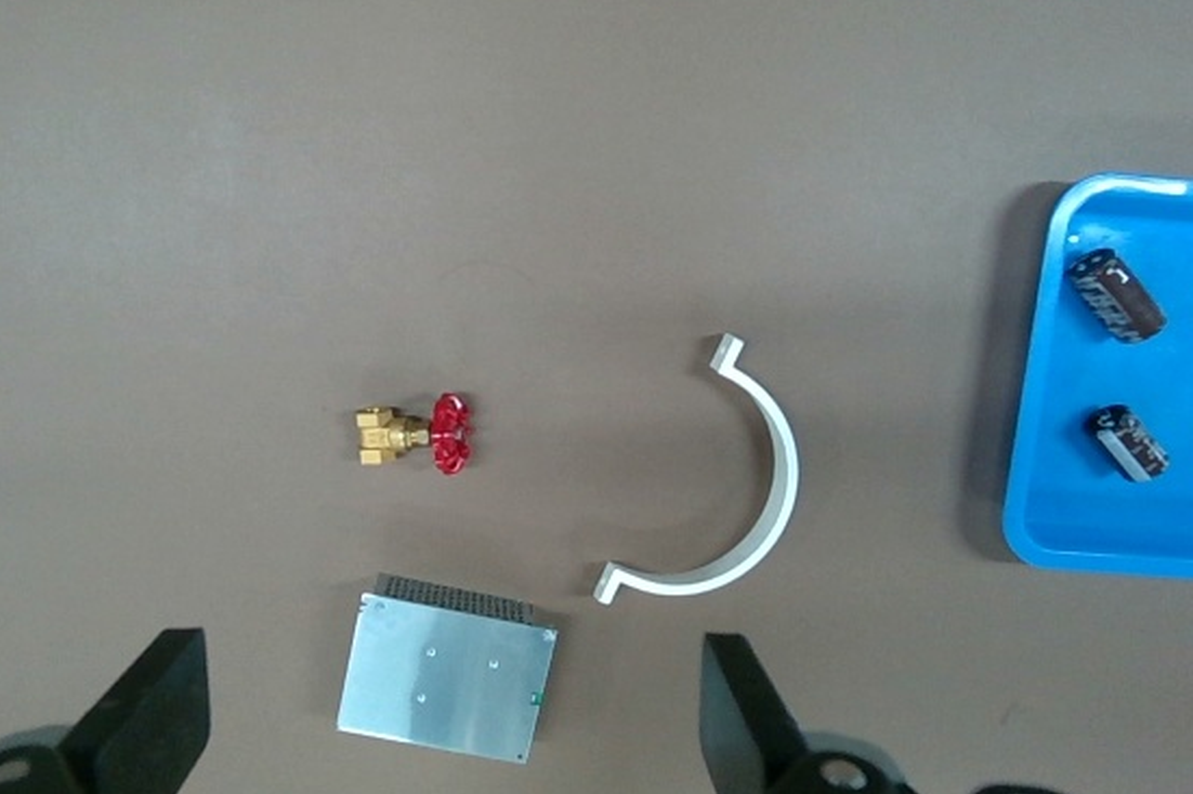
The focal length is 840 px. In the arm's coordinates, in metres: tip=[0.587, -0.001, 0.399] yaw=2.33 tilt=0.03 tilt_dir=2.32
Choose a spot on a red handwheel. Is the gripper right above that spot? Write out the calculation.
Red handwheel: pixel (449, 429)
Going straight down, the gripper lands at: (474, 401)
Offset right in the image ≈ -0.017 m
Offset up in the image ≈ -0.012 m
Image right, in the arm's axes = (cos(yaw), sin(yaw)) = (cos(2.33), sin(2.33)) = (-0.688, 0.725)
Image up, in the arm's axes = (-sin(yaw), cos(yaw)) = (-0.725, -0.688)
Move = offset right × image right + offset up × image up = -0.017 × (-0.688, 0.725) + (-0.012) × (-0.725, -0.688) = (0.020, -0.004) m
Target = tip + move = (0.587, -0.001) + (0.020, -0.004) = (0.607, -0.005) m
Length of the move = √(0.020² + (-0.004)²) = 0.02040 m
Lined up (within 0.02 m)? 0.02040 ≥ 0.02, so no
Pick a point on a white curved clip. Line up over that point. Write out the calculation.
White curved clip: pixel (767, 531)
Going straight down, the gripper lands at: (474, 401)
Offset right in the image ≈ 0.194 m
Offset up in the image ≈ -0.089 m
Image right, in the arm's axes = (cos(yaw), sin(yaw)) = (cos(2.33), sin(2.33)) = (-0.688, 0.725)
Image up, in the arm's axes = (-sin(yaw), cos(yaw)) = (-0.725, -0.688)
Move = offset right × image right + offset up × image up = 0.194 × (-0.688, 0.725) + (-0.089) × (-0.725, -0.688) = (-0.069, 0.202) m
Target = tip + move = (0.587, -0.001) + (-0.069, 0.202) = (0.518, 0.201) m
Length of the move = √((-0.069)² + 0.202²) = 0.213 m
Already lined up (within 0.02 m)? 0.213 ≥ 0.02, so no
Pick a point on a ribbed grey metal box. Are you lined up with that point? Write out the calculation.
Ribbed grey metal box: pixel (449, 660)
Going straight down, the gripper lands at: (474, 401)
Offset right in the image ≈ -0.020 m
Offset up in the image ≈ -0.167 m
Image right, in the arm's axes = (cos(yaw), sin(yaw)) = (cos(2.33), sin(2.33)) = (-0.688, 0.725)
Image up, in the arm's axes = (-sin(yaw), cos(yaw)) = (-0.725, -0.688)
Move = offset right × image right + offset up × image up = -0.020 × (-0.688, 0.725) + (-0.167) × (-0.725, -0.688) = (0.135, 0.100) m
Target = tip + move = (0.587, -0.001) + (0.135, 0.100) = (0.722, 0.099) m
Length of the move = √(0.135² + 0.100²) = 0.168 m
Lined up (within 0.02 m)? 0.168 ≥ 0.02, so no
